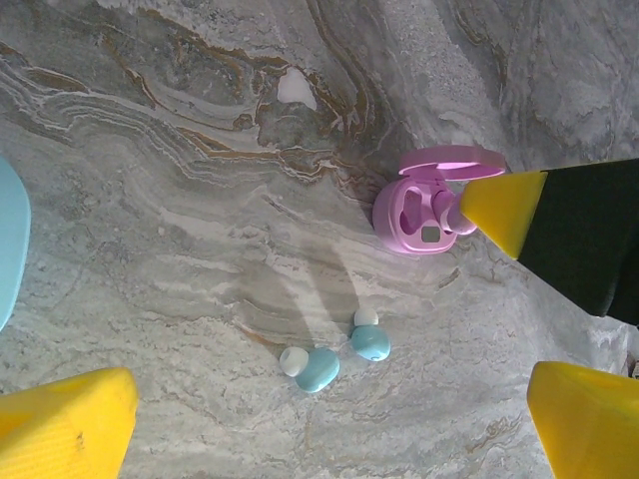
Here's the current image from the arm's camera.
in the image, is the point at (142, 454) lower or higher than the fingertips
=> lower
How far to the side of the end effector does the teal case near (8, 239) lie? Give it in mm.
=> left by 80 millimetres
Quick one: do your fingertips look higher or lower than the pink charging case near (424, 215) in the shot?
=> lower
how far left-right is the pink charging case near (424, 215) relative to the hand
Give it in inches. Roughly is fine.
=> right by 2 inches
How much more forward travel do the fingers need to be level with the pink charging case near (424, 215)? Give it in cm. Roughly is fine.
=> 12 centimetres
